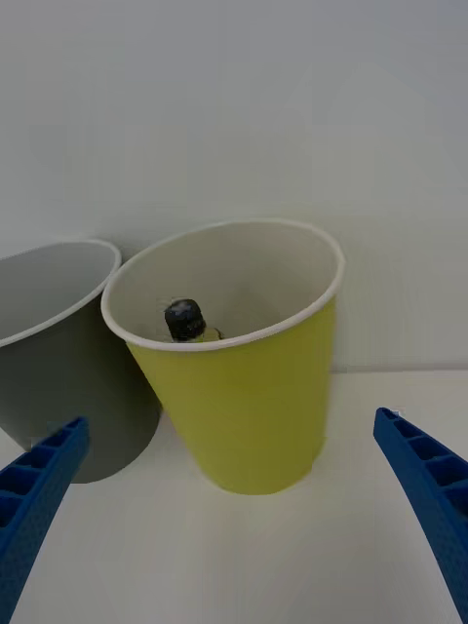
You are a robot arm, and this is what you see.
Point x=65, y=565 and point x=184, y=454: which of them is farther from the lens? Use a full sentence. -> Out of point x=65, y=565 and point x=184, y=454, the one further from the camera is point x=184, y=454.
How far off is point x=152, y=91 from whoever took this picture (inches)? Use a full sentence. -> The camera is separated from point x=152, y=91 by 14.2 inches.
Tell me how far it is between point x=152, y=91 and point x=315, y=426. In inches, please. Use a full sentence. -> The vector from point x=152, y=91 to point x=315, y=426 has a length of 14.2 inches.
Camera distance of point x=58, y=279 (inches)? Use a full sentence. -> The camera's distance to point x=58, y=279 comes out to 18.3 inches.
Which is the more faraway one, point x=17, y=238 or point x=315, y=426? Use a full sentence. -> Between point x=17, y=238 and point x=315, y=426, the one lying at greater depth is point x=17, y=238.
